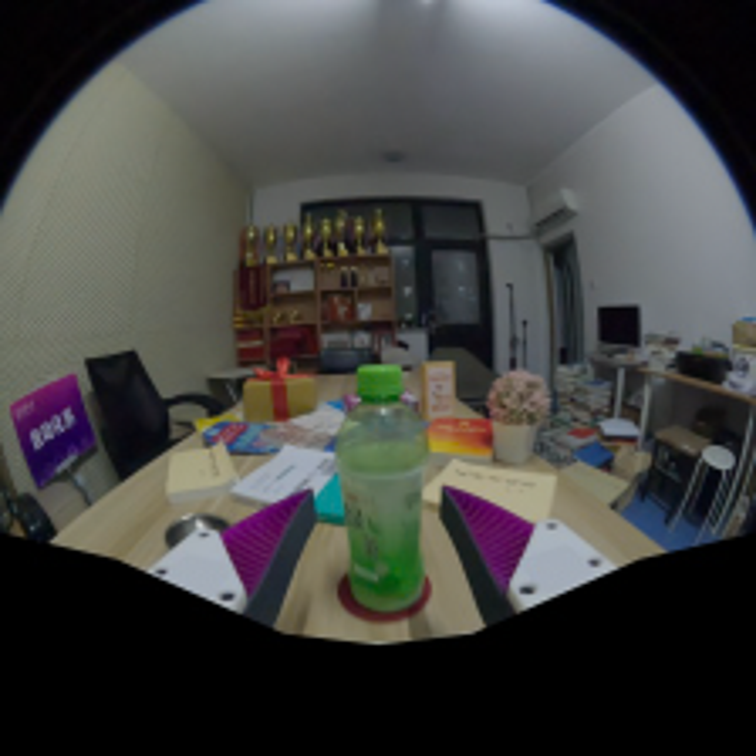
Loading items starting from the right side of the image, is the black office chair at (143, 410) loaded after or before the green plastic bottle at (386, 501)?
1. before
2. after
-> 2. after
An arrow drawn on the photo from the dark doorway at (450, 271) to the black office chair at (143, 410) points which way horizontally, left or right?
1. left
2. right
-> 1. left
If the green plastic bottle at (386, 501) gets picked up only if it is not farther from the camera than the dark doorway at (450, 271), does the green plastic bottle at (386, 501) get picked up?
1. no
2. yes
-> 2. yes
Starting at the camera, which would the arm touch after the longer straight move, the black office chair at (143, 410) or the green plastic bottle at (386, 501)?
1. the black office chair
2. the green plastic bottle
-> 1. the black office chair
